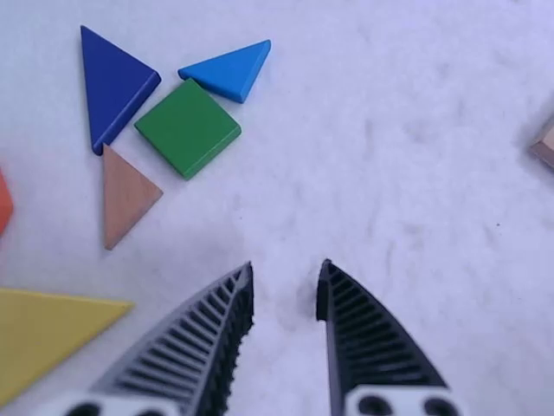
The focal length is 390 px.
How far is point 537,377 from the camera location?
0.17 meters

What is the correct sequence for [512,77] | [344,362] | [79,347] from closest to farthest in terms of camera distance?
[344,362]
[79,347]
[512,77]

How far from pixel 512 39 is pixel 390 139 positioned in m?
0.09

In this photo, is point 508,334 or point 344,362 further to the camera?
point 508,334

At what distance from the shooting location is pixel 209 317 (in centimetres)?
10.9

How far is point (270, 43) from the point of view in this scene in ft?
0.65

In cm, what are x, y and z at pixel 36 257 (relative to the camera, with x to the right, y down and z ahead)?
(-11.0, 2.2, 17.9)

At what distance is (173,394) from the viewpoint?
0.08m

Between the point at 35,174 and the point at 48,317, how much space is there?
68mm

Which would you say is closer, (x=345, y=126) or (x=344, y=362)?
(x=344, y=362)

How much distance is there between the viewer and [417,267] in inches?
6.91

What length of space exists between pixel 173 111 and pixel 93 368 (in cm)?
12.0

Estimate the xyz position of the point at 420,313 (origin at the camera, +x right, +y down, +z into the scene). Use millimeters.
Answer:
(62, 45, 171)

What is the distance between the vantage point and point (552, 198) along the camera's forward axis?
0.18m

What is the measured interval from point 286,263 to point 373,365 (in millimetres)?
91

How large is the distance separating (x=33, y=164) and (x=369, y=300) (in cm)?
16.9

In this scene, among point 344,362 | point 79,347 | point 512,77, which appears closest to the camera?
point 344,362

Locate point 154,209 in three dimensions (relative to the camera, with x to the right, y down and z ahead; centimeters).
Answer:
(-5.7, 0.0, 18.3)

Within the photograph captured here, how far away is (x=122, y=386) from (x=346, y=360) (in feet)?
0.16

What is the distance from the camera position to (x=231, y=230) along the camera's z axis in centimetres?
18.1

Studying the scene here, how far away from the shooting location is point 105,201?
0.588 ft

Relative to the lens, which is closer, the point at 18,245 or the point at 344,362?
the point at 344,362

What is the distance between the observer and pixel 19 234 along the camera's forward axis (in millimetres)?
182
